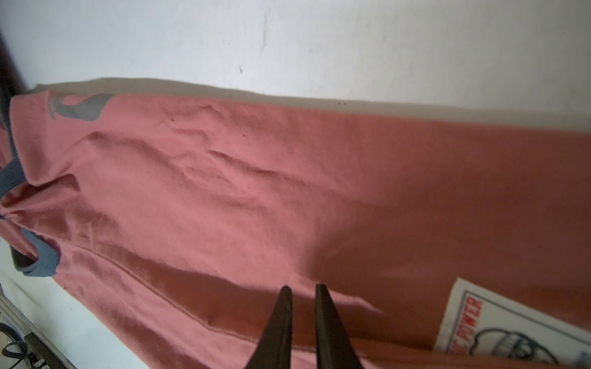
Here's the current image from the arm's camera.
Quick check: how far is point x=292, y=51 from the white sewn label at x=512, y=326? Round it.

0.13 m

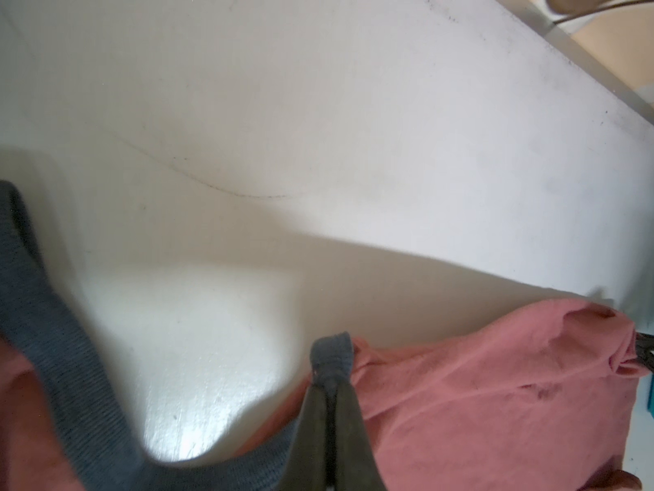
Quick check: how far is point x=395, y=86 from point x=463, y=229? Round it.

0.10 m

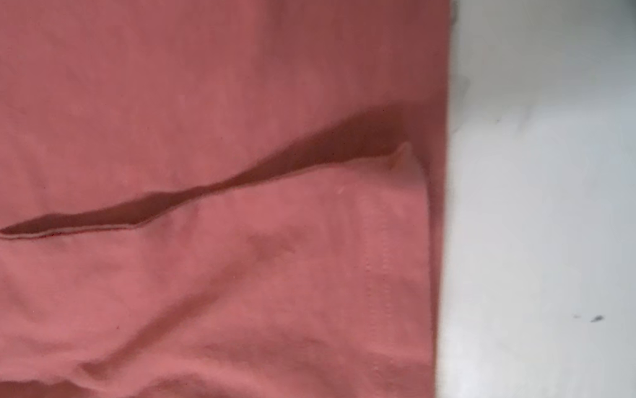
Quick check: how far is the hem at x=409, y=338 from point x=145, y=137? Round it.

0.13 m

